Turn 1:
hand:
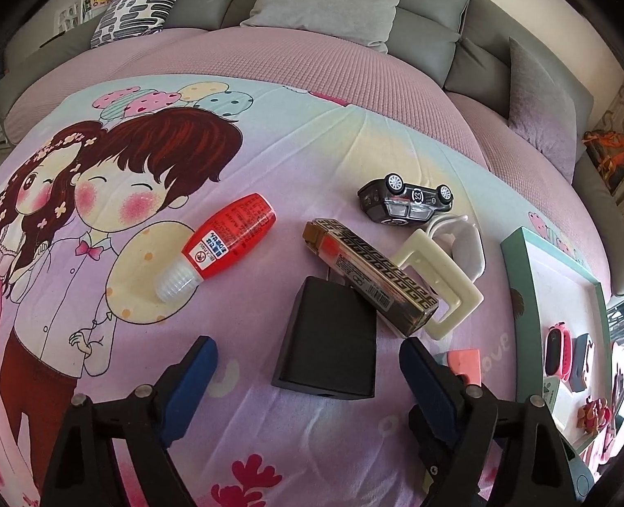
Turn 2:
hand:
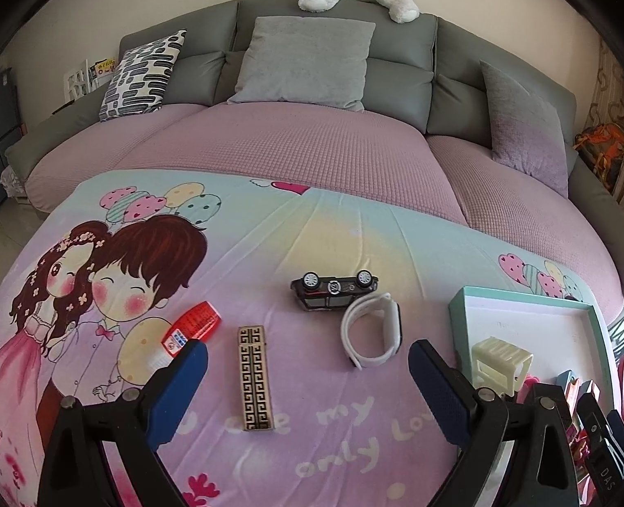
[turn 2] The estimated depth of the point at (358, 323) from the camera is 207 millimeters.
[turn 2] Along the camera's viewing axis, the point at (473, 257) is 273 millimeters out.
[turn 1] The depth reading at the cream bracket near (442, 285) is 113 millimeters.
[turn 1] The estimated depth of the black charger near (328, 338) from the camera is 102 millimeters.
